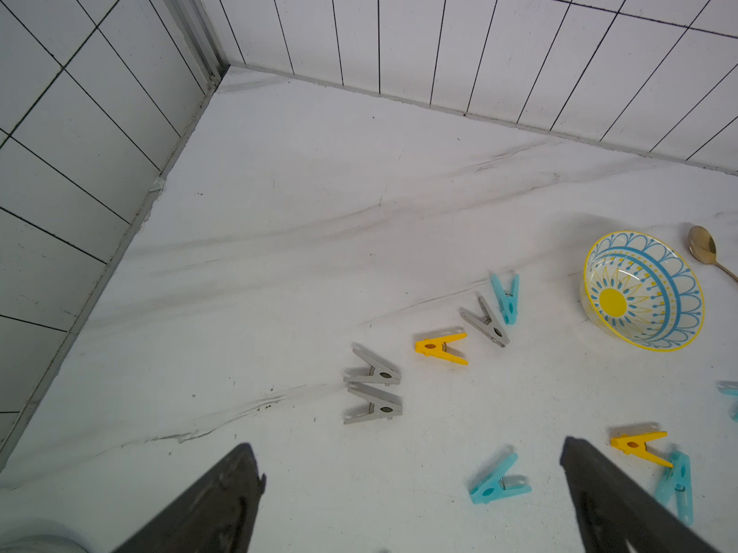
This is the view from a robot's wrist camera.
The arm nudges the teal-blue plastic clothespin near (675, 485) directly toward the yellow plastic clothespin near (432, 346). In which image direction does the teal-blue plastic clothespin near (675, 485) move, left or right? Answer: left
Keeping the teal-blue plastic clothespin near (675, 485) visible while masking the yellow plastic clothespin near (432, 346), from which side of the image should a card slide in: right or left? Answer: left
